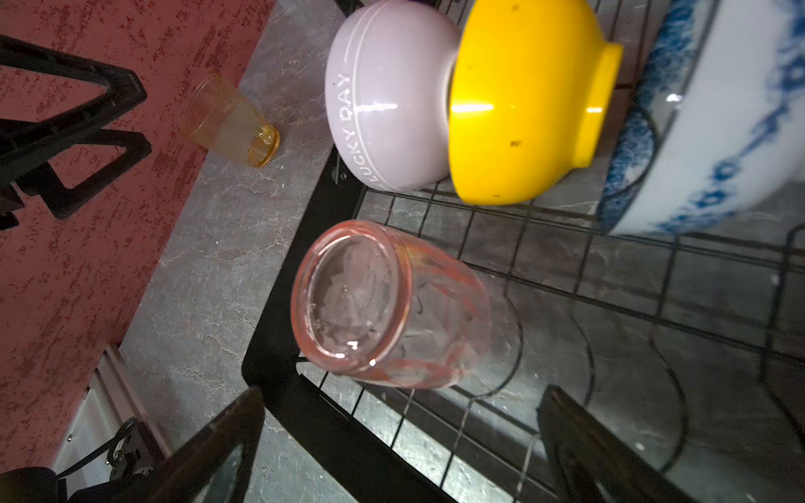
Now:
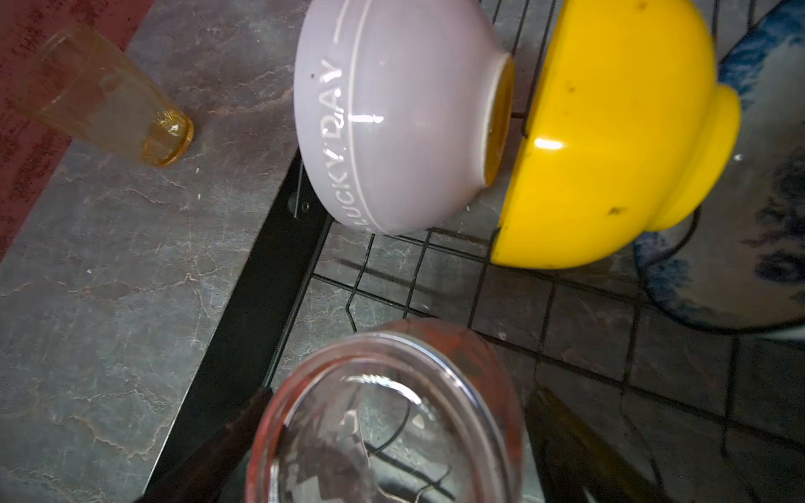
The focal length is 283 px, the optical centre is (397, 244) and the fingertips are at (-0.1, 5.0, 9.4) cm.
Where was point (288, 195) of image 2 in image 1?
[331, 169]
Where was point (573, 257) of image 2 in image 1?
[509, 187]
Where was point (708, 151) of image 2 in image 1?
[591, 95]
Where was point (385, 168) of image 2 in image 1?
[382, 138]
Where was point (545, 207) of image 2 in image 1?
[469, 148]
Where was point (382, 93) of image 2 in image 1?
[376, 88]
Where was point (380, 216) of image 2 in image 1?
[384, 172]
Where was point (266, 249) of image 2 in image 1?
[316, 208]
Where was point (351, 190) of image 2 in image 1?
[362, 154]
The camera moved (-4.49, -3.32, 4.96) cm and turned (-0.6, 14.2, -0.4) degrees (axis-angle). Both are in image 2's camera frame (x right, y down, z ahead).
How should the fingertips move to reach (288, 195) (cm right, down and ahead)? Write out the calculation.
Match in image 1: (331, 169)
Lens distortion: small
Corrected for the turn = (331, 169) rotated by (0.6, -14.2, 0.4) degrees = (251, 158)
Shift in x = 251 - 288 = -37 px
Pixels from centre = 251 - 397 = -146 px
Depth = (focal length · move right - pixels from centre · move ahead) / shift = (283 · (-4.49) - (-146) · 4.96) / (-37) = (-1270.67 - (-724.16)) / (-37) = -546.51 / (-37) = 14.8 cm
Right of the camera ≈ -5.7 cm
Down from the camera ≈ -2.4 cm
From the fingertips = (right, down, depth) - fingertips = (-5.7, -2.4, 14.8) - (-0.1, 5.0, 9.4) = (-5.6, -7.4, 5.4) cm
Would the fingertips close on that exact spot? no
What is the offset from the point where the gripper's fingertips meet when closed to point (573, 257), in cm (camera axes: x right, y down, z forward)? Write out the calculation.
Match in image 1: (509, 187)
Lens distortion: small
Corrected for the turn = (509, 187) rotated by (0.6, -14.2, 0.4) degrees = (434, 188)
Shift in x = 434 - 573 = -139 px
Pixels from centre = 434 - 397 = 37 px
Depth = (focal length · move right - pixels from centre · move ahead) / shift = (283 · (-4.49) - 37 · 4.96) / (-139) = (-1270.67 - 183.52) / (-139) = -1454.19 / (-139) = 10.5 cm
Right of the camera = (x - centre x) · depth / focal length = (573 - 397) · 10.5 / 283 = 6.5 cm
Down from the camera = (y - centre y) · depth / focal length = (257 - 244) · 10.5 / 283 = 0.5 cm
From the fingertips = (right, down, depth) - fingertips = (6.5, 0.5, 10.5) - (-0.1, 5.0, 9.4) = (6.6, -4.5, 1.1) cm
Would the fingertips close on that exact spot? no
